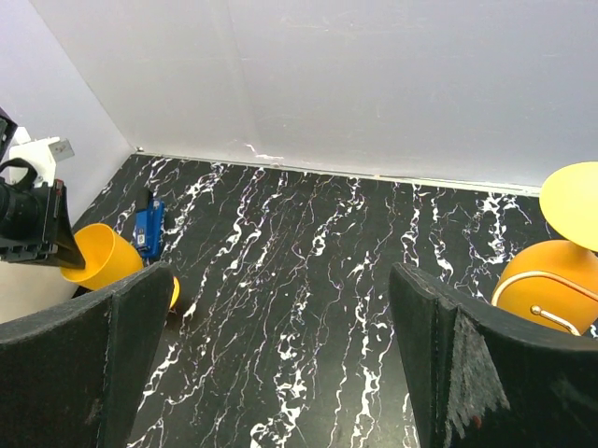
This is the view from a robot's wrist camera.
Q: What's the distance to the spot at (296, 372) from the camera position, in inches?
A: 21.2 in
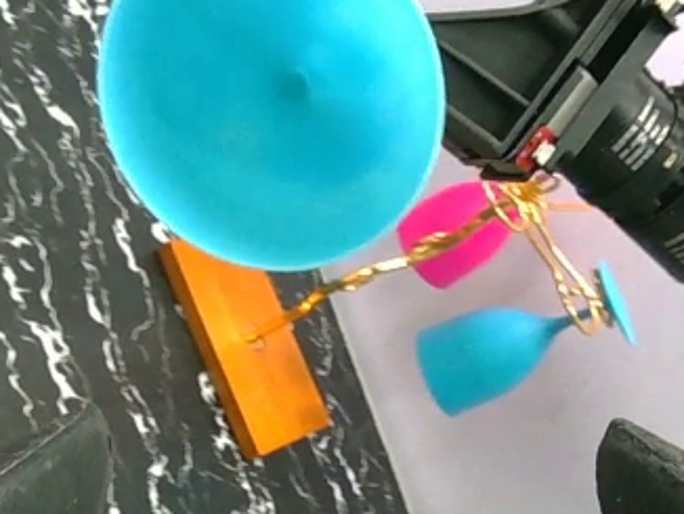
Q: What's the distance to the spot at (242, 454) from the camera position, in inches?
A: 28.6 in
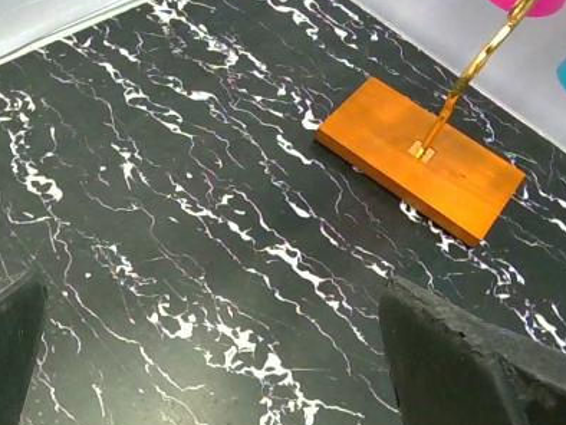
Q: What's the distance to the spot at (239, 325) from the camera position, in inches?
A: 19.9 in
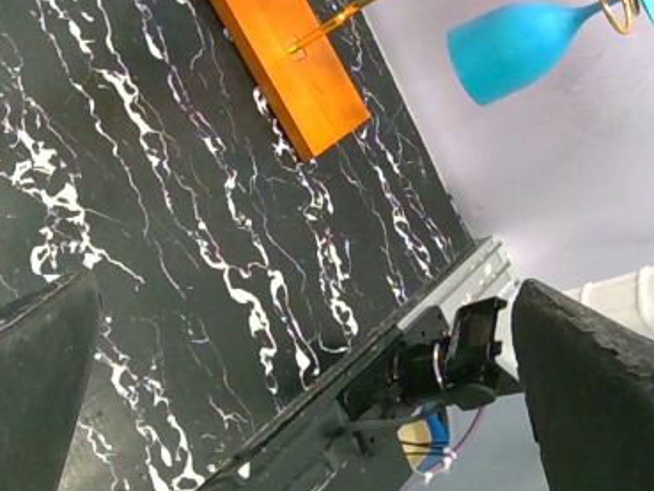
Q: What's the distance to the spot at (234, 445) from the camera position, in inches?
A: 22.4 in
